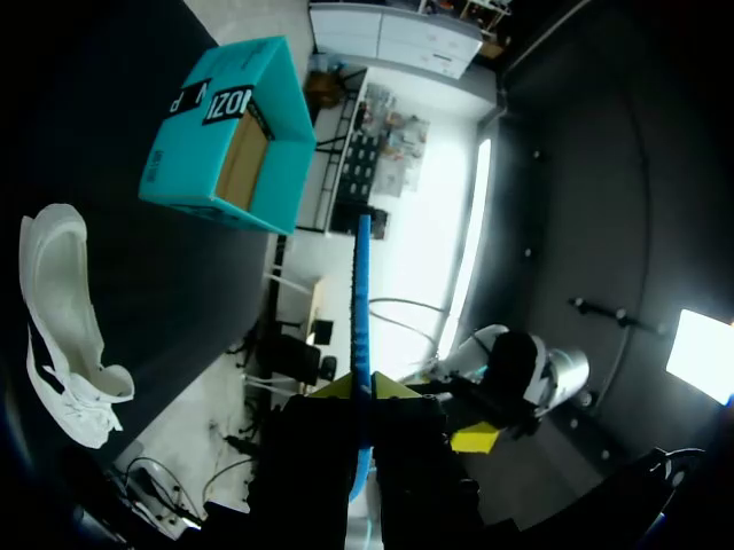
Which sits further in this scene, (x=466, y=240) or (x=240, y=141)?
(x=466, y=240)

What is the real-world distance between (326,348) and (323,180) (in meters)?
2.274

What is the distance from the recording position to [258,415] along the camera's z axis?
9.132ft

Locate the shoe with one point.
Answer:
(63,322)

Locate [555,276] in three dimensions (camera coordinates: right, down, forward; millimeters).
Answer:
(2136, -59, 2177)

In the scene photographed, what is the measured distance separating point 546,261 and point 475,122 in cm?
244.7

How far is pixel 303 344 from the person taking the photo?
2201 millimetres

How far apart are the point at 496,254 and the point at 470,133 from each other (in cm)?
195.5

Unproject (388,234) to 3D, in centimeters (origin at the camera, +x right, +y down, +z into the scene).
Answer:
(24.5, -60.7, 304.8)

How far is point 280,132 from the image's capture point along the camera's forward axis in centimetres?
53.5

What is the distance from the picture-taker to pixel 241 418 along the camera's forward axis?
239.6 centimetres

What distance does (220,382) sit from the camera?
1895mm

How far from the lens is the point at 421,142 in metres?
2.919

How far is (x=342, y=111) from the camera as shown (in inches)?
108.99

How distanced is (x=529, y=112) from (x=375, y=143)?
8.143 feet

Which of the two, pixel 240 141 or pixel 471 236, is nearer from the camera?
pixel 240 141

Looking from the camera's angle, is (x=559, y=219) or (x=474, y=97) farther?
(x=474, y=97)

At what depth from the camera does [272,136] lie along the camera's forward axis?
559 mm

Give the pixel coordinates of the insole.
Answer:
[364,311]

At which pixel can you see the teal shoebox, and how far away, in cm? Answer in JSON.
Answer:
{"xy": [231, 127], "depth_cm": 20.9}
